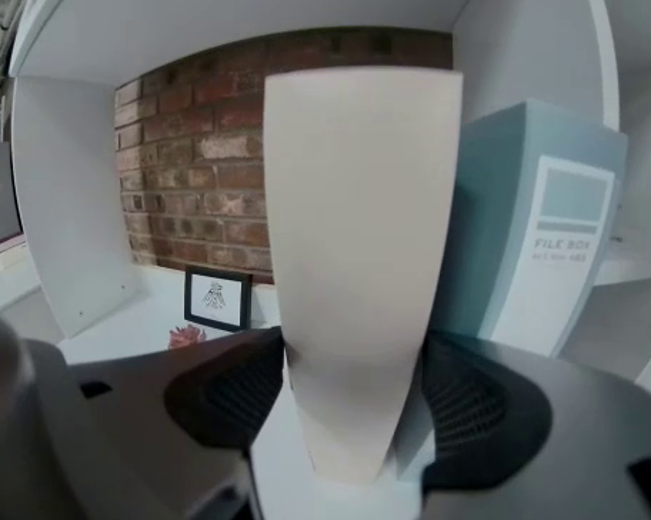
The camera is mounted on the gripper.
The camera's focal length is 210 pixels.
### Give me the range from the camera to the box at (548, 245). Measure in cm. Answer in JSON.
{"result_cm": 5.6}

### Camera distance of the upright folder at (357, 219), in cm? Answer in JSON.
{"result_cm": 6.1}

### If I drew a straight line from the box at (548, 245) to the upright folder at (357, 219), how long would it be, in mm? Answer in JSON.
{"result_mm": 74}

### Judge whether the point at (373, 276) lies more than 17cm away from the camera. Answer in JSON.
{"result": false}

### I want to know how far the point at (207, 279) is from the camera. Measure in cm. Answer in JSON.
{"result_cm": 41.0}

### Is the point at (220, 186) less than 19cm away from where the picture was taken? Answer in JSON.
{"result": false}

